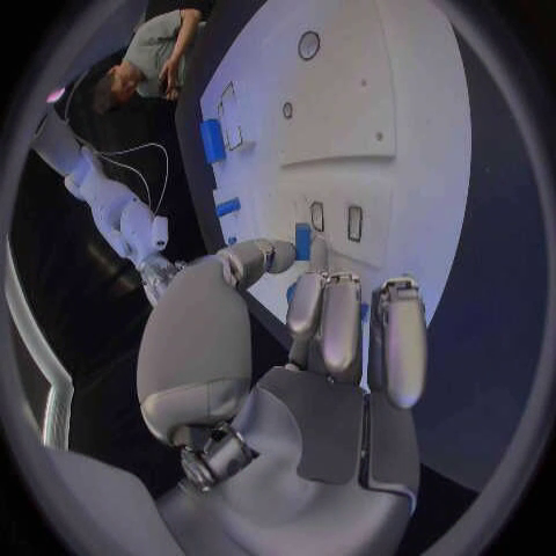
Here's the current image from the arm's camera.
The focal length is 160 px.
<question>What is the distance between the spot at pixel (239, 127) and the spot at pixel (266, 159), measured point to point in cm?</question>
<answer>4.8 centimeters</answer>
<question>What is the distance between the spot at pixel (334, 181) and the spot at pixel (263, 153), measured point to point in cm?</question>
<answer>9.8 centimeters</answer>
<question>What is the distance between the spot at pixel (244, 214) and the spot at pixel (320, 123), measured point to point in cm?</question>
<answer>17.2 centimeters</answer>
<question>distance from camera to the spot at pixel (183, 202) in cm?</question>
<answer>60.2 centimeters</answer>
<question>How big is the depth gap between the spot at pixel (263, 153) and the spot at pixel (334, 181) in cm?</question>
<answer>4.9 centimeters</answer>
